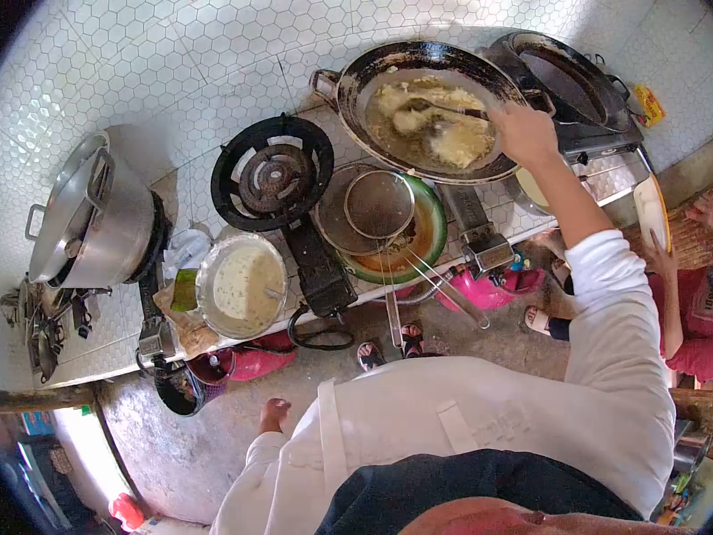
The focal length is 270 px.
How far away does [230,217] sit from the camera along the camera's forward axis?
0.602 m

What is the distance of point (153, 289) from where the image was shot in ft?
2.014

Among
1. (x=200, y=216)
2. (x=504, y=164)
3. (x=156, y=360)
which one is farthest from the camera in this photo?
(x=200, y=216)

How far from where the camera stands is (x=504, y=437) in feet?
0.564

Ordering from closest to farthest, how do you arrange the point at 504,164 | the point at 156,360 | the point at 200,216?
the point at 504,164 → the point at 156,360 → the point at 200,216

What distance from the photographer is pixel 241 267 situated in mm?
621

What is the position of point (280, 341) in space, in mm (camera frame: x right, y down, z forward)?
(-285, 275, 966)

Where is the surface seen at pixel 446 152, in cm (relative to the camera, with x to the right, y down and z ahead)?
(19.8, -25.5, 54.6)

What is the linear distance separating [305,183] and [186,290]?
43.0cm

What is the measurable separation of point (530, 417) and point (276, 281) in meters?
0.565

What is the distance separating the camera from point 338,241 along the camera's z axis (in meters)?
0.631

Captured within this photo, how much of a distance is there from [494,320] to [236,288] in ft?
3.974

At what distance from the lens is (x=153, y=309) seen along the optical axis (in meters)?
0.607

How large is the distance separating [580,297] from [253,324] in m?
0.638

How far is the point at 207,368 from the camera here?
870 millimetres

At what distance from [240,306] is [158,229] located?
0.342m

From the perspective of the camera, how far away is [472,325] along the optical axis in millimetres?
1299

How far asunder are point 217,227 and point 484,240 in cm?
70.8

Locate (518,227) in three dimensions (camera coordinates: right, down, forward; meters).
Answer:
(0.444, -0.111, 0.653)

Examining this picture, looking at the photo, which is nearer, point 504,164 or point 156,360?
point 504,164

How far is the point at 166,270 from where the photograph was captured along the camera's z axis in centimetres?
68.3

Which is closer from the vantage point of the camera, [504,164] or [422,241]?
[504,164]
